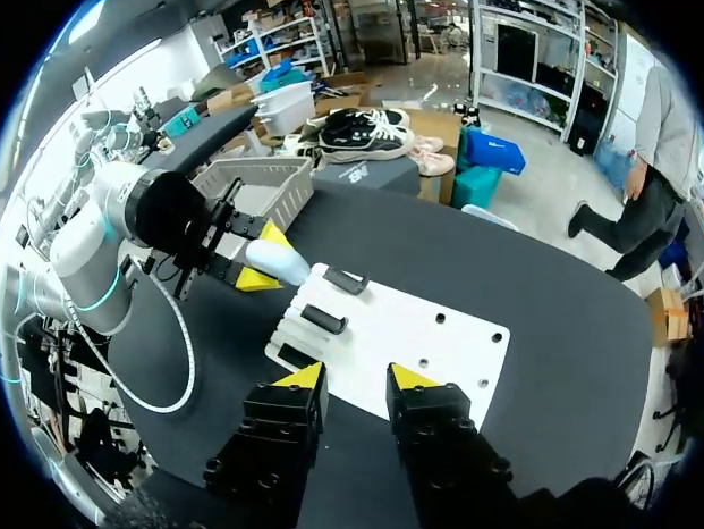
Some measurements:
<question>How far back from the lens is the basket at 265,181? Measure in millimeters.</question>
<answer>519 millimeters</answer>
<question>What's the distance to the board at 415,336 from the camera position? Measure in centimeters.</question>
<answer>27.9 centimeters</answer>
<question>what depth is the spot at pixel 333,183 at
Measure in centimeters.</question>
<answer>48.5 centimeters</answer>
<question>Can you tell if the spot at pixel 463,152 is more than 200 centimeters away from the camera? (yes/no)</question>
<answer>No</answer>
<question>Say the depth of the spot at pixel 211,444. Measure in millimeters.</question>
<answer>240 millimeters</answer>
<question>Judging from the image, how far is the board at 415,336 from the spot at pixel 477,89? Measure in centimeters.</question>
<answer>300.8 centimeters</answer>
